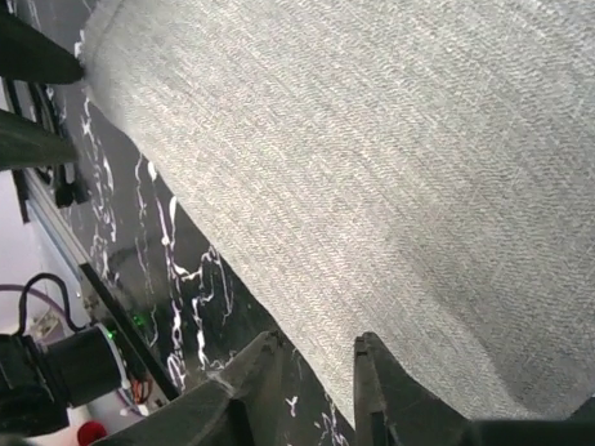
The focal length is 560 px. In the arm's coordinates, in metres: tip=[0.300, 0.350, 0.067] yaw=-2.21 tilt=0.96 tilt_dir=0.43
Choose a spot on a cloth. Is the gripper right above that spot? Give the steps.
Cloth: at (479, 151)
Spot straight below the gripper: (424, 294)
Gap right in the image ≈ 0.016 m
Gap up in the image ≈ 0.048 m
Image right, in the arm's axes = (cos(yaw), sin(yaw)) = (cos(-2.21), sin(-2.21)) = (-0.597, -0.803)
Image up, in the arm's axes = (-sin(yaw), cos(yaw)) = (0.803, -0.597)
Move = gap right × image right + gap up × image up = 0.016 × (-0.597, -0.803) + 0.048 × (0.803, -0.597) = (0.029, -0.042) m
Target = tip + move = (0.300, 0.350) + (0.029, -0.042) = (0.329, 0.308) m
Distance to move = √(0.029² + (-0.042)²) = 0.051 m
Lined up (within 0.02 m)? 0.051 ≥ 0.02, so no
